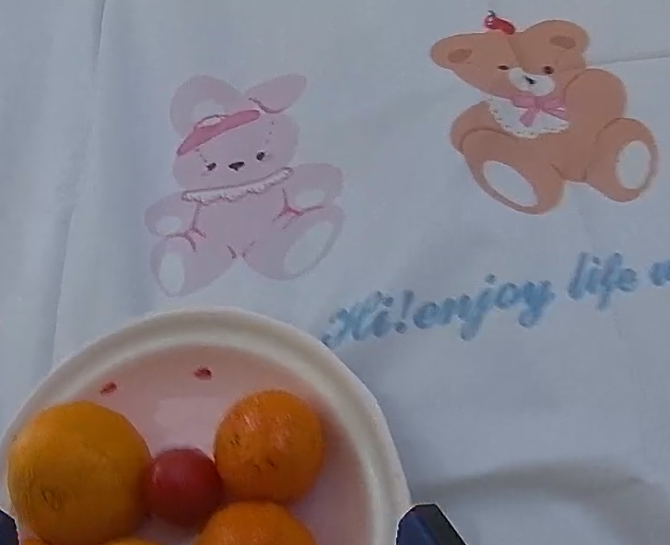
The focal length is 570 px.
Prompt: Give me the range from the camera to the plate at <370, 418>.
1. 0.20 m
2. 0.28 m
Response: 1

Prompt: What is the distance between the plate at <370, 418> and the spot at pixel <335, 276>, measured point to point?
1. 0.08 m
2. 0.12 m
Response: 1

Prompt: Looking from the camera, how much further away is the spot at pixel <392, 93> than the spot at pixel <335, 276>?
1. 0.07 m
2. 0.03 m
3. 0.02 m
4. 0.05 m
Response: 4

